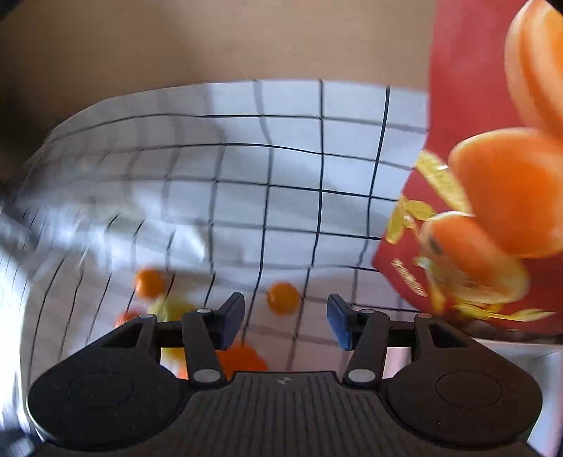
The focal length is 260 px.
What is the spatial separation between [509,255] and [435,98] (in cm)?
8.9

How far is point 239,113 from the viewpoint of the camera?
0.620ft

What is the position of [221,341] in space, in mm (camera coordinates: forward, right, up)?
(91, -24, -39)

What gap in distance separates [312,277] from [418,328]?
0.572 feet

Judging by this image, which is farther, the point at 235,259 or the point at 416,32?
the point at 235,259

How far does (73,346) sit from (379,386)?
34.8cm

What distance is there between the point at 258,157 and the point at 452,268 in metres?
0.179

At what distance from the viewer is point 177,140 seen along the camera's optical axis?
0.751ft

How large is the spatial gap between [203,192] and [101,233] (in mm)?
157

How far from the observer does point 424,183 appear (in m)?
0.133

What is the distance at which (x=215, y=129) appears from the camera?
0.208m

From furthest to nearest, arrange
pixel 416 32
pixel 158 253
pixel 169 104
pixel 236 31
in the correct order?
pixel 158 253, pixel 169 104, pixel 236 31, pixel 416 32

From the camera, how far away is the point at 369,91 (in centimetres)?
15.0

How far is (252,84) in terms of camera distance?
0.166 meters

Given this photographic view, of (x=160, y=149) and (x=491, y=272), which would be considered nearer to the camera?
(x=491, y=272)

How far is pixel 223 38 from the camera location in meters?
0.140

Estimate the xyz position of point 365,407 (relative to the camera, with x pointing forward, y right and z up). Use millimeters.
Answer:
(45, 17, -36)

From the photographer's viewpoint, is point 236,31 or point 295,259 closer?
point 236,31

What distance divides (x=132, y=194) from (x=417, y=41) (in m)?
0.268

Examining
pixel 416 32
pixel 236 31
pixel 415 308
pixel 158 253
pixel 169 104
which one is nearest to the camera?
pixel 416 32

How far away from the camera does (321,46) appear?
0.134 meters

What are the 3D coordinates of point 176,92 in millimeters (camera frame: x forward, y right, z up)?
(183, -92, 121)

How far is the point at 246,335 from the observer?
0.227m
